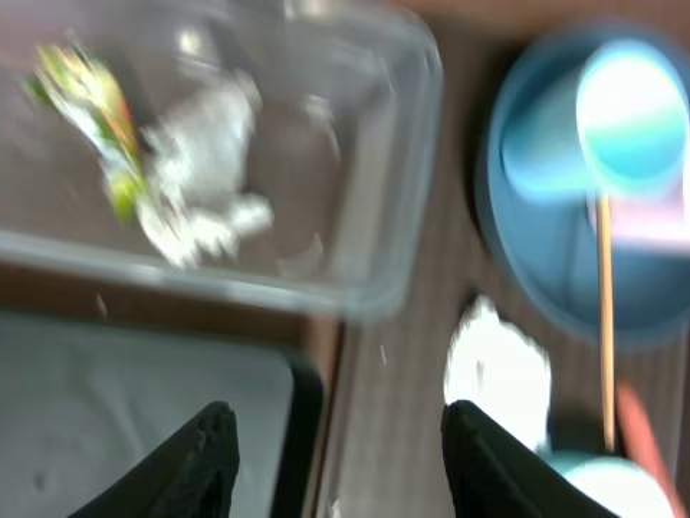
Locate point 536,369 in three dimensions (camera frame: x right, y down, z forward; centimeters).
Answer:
(12.9, 7.4, 31.5)

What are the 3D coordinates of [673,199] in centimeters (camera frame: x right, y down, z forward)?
(18.5, -3.4, 26.4)

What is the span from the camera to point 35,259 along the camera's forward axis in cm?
24.6

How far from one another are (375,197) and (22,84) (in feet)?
0.654

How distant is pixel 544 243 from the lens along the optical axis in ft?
1.094

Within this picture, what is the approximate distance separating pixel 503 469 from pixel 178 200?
0.659ft

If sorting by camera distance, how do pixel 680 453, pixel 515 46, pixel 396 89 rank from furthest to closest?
pixel 680 453
pixel 515 46
pixel 396 89

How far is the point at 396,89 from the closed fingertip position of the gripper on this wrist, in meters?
0.182

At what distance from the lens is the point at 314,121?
29.0cm

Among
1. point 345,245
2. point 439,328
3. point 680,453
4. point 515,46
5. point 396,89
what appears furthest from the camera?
point 680,453

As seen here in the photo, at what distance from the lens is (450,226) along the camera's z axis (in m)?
0.314

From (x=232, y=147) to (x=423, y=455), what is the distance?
0.736ft

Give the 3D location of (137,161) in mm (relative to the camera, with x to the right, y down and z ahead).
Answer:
(-100, -47, 223)

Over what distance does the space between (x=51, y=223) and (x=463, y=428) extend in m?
0.250

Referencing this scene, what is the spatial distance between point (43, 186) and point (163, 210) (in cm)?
7.4

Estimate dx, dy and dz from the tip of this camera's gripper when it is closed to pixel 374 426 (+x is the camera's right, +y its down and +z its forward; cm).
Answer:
(2.1, 7.2, 19.9)

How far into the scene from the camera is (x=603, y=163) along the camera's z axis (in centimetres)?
28.3

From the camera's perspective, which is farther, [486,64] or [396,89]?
[486,64]

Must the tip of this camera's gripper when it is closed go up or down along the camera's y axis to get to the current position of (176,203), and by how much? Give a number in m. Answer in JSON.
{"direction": "up", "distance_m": 0.061}

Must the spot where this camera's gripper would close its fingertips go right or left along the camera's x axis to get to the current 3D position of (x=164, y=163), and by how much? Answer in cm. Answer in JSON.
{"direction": "left", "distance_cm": 8.5}

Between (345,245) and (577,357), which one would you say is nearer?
(345,245)

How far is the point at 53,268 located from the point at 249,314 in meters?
0.109

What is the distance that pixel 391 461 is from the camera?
0.297 meters

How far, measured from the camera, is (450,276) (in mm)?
313

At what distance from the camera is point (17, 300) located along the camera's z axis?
24.3cm

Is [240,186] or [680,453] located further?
[680,453]

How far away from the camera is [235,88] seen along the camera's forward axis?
24.4 centimetres
